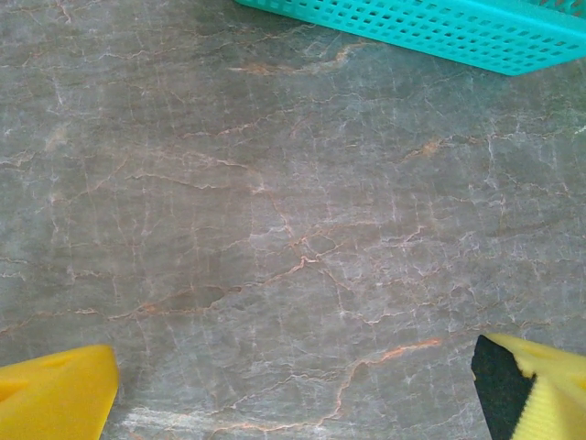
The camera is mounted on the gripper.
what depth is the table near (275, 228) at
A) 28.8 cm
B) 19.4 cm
A)
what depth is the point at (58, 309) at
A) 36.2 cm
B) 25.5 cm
B)
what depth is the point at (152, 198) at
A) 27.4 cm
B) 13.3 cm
A)
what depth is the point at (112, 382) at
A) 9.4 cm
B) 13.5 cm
A)
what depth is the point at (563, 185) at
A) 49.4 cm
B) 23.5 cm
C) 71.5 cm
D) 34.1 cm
D)
